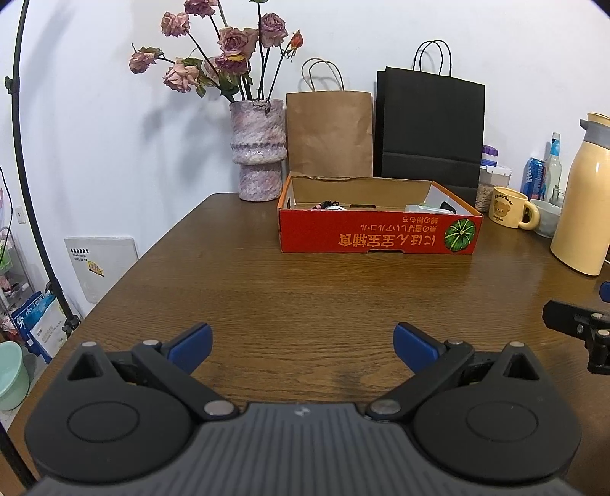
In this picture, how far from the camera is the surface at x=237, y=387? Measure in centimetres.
The camera is 22.2 cm from the surface at x=237, y=387.
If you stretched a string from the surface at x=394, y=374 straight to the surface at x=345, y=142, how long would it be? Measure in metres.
Just about 0.542 m.
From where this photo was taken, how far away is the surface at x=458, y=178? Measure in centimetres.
The camera is 59.5 cm from the surface at x=458, y=178.
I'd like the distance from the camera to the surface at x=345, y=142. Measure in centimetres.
The depth is 62.7 cm.
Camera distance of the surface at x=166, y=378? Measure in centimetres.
About 6.9 cm.
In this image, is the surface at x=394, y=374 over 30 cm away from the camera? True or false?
False.
